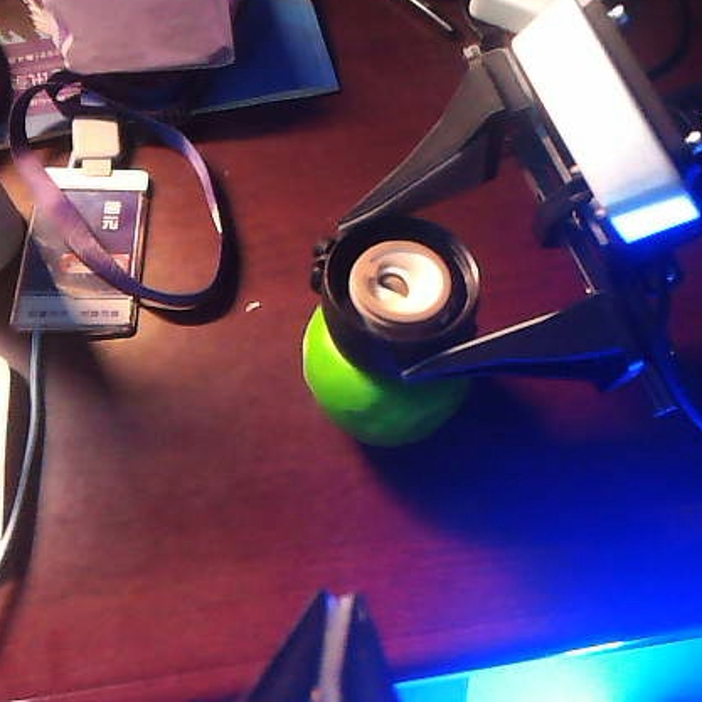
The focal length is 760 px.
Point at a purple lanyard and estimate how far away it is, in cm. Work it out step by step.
Position in the image: (81, 239)
Edges: (67, 243), (179, 131)
Size in the image = √((179 - 67)² + (243 - 131)²) = 158 px
Physical size ≈ 9.5 cm
Distance = focal length × physical size / size in the image = 760 × 9.5 / 158 = 45.7 cm
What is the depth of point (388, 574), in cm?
35.5
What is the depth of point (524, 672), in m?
0.339
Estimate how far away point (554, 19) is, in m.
0.230
